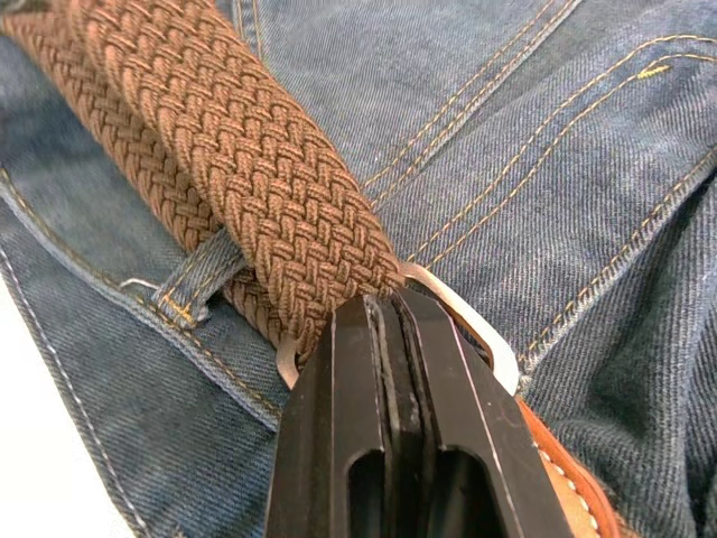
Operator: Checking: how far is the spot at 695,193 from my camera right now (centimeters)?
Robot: 11.9 cm
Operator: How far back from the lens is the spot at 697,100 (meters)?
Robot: 0.129 m
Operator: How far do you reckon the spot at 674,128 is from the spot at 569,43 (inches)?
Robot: 2.0 in
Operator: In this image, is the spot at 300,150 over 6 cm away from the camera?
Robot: yes
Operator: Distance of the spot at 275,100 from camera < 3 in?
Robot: no
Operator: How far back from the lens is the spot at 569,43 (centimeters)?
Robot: 15.5 cm
